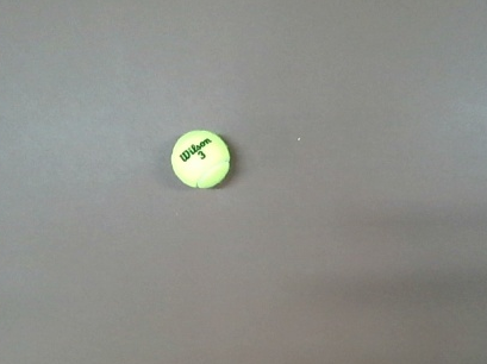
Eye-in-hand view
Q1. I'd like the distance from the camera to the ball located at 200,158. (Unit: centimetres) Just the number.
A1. 52.6

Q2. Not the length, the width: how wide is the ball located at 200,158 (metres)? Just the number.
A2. 0.066

